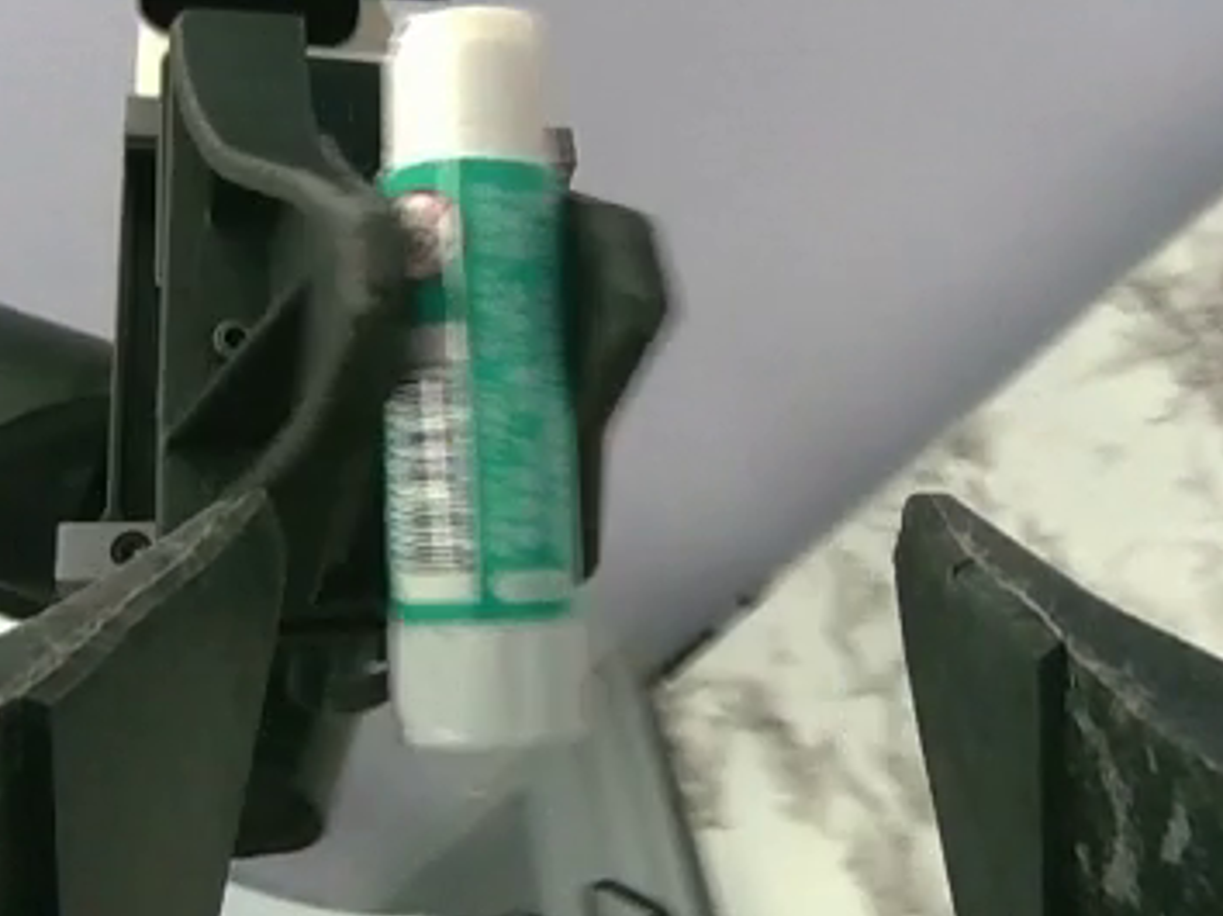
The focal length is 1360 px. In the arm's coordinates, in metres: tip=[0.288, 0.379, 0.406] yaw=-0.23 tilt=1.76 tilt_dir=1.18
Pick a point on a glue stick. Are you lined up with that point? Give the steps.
Glue stick: at (481, 447)
Going straight down, the gripper lands at: (582, 529)
Offset right in the image: about 0.000 m
Offset up in the image: about -0.002 m
Image right, in the arm's axes = (cos(yaw), sin(yaw)) = (cos(-0.23), sin(-0.23)) = (0.974, -0.228)
Image up, in the arm's axes = (-sin(yaw), cos(yaw)) = (0.228, 0.974)
Move = offset right * image right + offset up * image up = 0.000 * (0.974, -0.228) + (-0.002) * (0.228, 0.974) = (0.000, -0.002) m
Goal = tip + move = (0.288, 0.379) + (0.000, -0.002) = (0.288, 0.377) m
Distance to move = sqrt(0.000^2 + (-0.002)^2) = 0.002 m
Lined up (within 0.02 m)? 0.002 < 0.02, so yes
